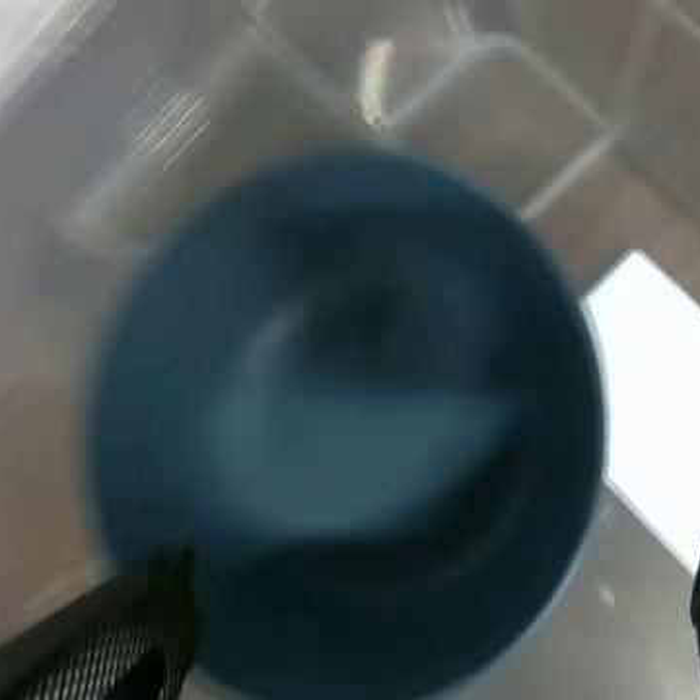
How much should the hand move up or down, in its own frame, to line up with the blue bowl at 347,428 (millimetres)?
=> It's 54 millimetres down in the gripper's frame.
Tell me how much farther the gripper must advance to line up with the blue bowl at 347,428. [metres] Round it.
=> 0.12 metres in the pointing direction.
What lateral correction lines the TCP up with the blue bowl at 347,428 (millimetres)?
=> Something like 30 millimetres left.
